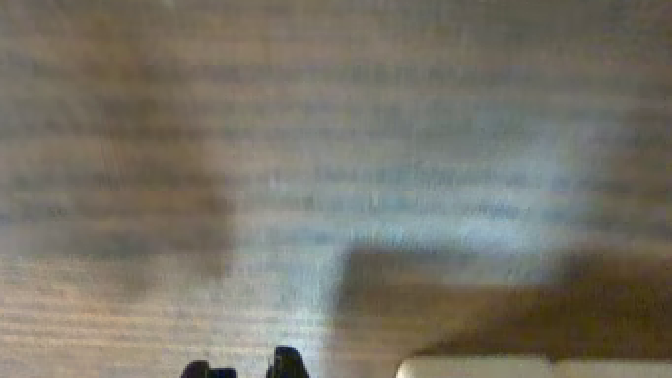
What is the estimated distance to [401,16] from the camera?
9.4cm

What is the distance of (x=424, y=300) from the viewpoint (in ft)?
0.39

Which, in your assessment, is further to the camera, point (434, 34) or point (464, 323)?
point (464, 323)

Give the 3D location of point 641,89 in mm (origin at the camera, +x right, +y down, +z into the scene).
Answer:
(47, -16, 110)

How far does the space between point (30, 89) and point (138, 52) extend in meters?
0.02

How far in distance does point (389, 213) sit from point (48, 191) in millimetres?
55

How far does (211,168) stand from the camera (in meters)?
0.10

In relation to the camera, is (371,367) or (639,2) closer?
(639,2)

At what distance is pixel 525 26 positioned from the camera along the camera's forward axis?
0.10m

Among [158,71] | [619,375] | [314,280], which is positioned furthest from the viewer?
[619,375]

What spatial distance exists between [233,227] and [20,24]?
4.5cm

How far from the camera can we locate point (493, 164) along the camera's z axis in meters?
0.11

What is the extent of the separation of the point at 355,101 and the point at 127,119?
34 mm

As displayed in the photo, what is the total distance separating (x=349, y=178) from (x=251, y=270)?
0.075 ft

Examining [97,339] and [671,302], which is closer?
[97,339]

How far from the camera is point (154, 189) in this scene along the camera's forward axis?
3.79 inches

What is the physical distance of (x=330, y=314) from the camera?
116 millimetres

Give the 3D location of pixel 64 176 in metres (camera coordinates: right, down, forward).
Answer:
(-0.041, -0.002, 0.091)

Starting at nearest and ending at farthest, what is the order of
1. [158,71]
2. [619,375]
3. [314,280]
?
[158,71], [314,280], [619,375]

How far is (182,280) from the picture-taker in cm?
10.5

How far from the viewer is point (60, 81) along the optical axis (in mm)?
85

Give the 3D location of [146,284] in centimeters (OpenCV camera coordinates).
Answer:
(-3.2, 1.6, 10.4)
